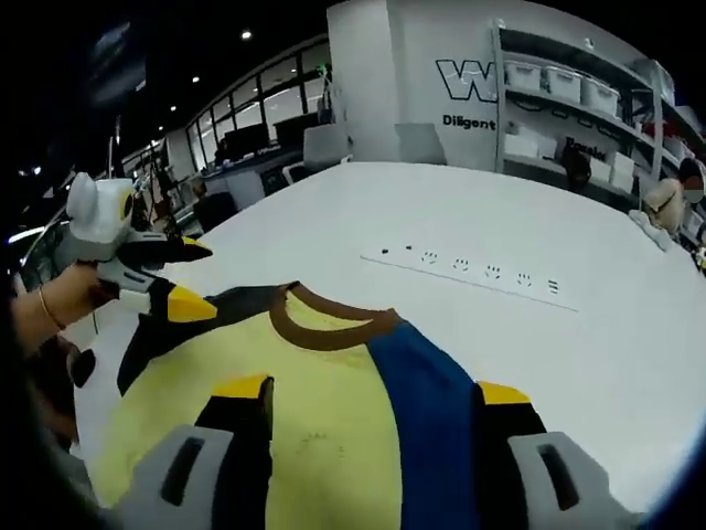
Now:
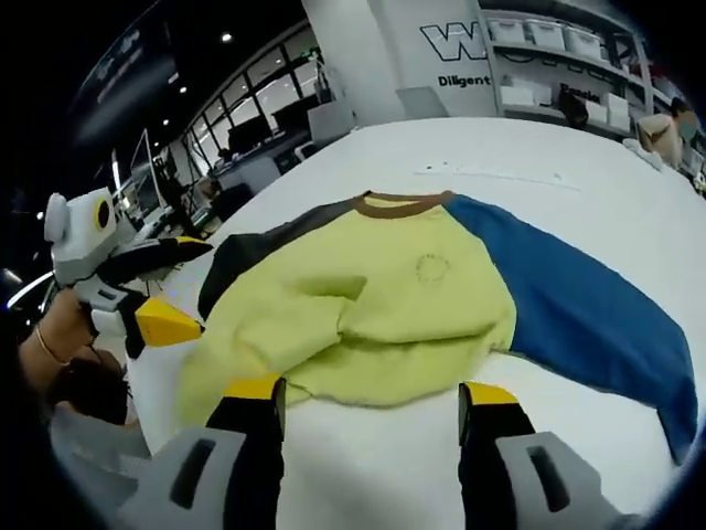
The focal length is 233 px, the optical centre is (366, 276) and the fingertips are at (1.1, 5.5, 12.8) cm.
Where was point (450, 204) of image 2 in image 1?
[379, 345]
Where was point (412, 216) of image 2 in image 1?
[326, 353]
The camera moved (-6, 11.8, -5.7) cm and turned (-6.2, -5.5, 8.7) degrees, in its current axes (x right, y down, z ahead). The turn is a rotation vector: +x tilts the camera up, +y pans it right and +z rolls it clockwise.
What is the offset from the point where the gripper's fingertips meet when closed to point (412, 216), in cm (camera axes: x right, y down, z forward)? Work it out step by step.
In image 1: (326, 353)
Lens distortion: small
With the camera's turn undone = (326, 353) rotated by (6.2, 5.5, -8.7) degrees = (359, 329)
Shift in y = 329 - 216 = 113 px
Pixels from centre = 329 - 276 = 53 px
Depth = (focal length · move down - pixels from centre · move ahead) / shift = (233 · 11.8 - 53 · (-5.7)) / 113 = (2749.4 - (-302.1)) / 113 = 3051.5 / 113 = 27.0 cm
Right of the camera ≈ 5.5 cm
Down from the camera ≈ -7.2 cm
From the fingertips = (right, down, depth) - fingertips = (5.5, -7.2, 27.0) - (1.1, 5.5, 12.8) = (4.4, -12.7, 14.2) cm
If I closed now, would that point be between the fingertips? no
